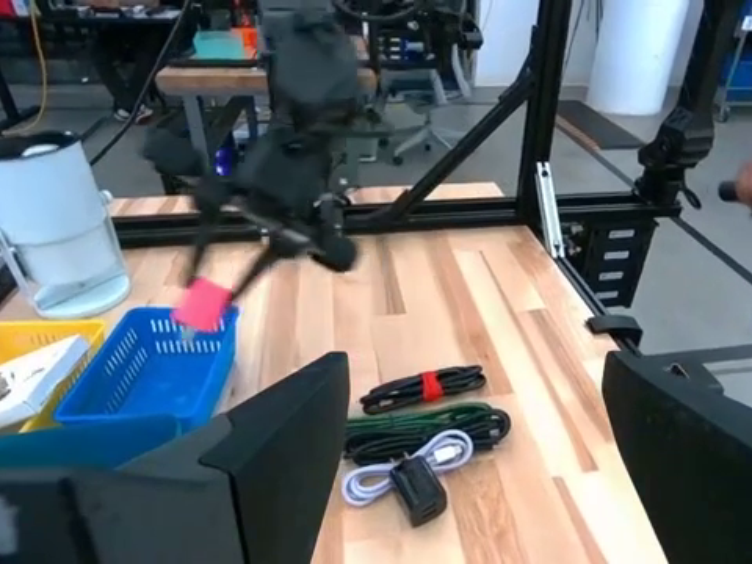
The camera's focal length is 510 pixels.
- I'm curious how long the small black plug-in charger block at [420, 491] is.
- I make the small black plug-in charger block at [420, 491] about 48 millimetres.
